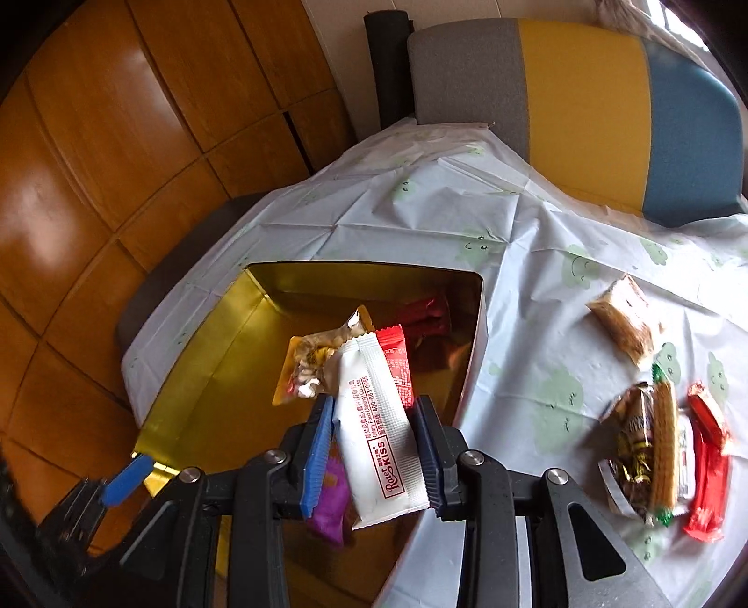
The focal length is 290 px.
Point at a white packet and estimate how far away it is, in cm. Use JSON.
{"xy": [372, 427], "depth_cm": 11.1}
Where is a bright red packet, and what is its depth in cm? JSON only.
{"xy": [391, 338], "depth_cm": 13.5}
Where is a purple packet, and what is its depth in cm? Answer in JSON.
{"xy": [326, 520], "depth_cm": 14.9}
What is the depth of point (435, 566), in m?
0.14
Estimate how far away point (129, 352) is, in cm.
41.6
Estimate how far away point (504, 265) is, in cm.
26.3
